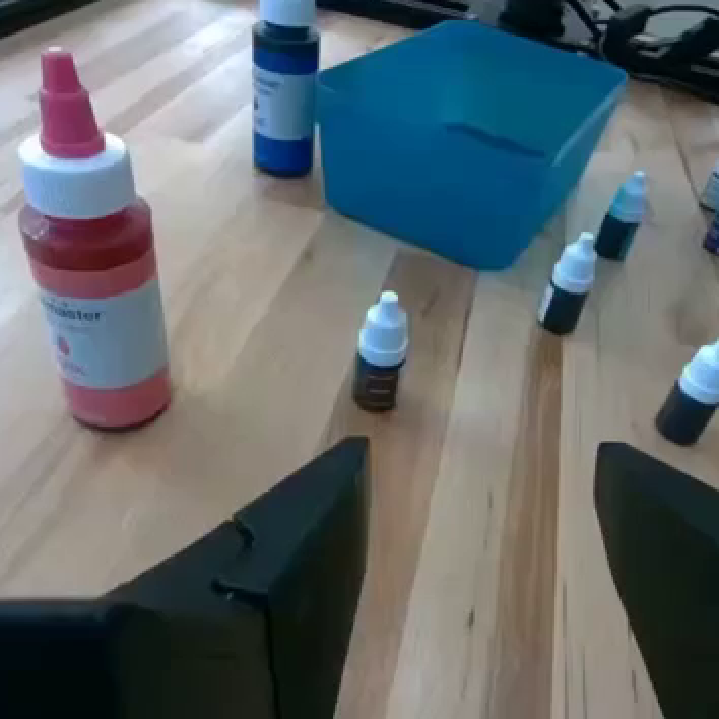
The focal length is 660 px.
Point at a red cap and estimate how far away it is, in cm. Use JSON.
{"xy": [72, 137], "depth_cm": 16.6}
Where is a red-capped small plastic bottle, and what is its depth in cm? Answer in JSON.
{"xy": [86, 218], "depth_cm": 17.4}
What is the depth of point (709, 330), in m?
0.332
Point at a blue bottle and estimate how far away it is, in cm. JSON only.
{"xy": [289, 49], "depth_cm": 33.0}
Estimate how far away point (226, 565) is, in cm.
6.5
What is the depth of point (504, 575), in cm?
20.7
